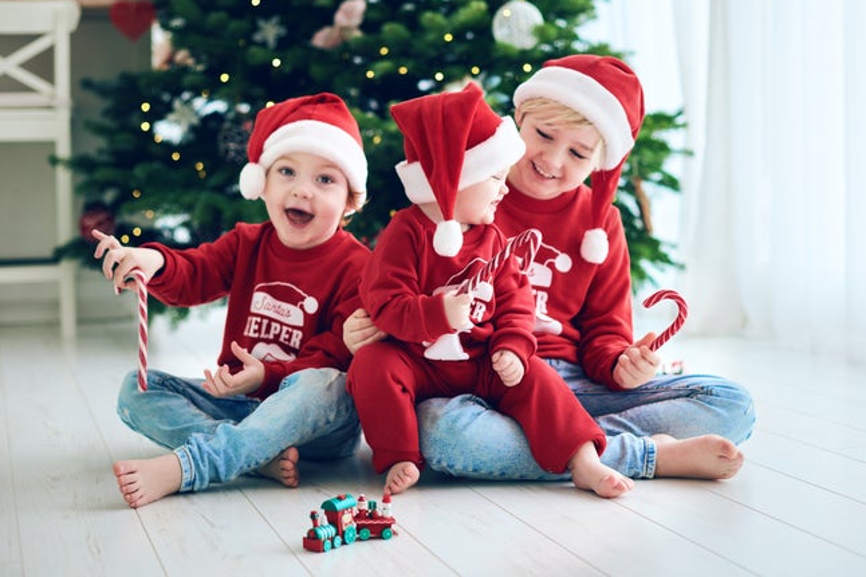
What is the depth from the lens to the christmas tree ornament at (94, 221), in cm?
338.5
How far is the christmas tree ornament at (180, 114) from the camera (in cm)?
323.6
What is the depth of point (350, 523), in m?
1.504
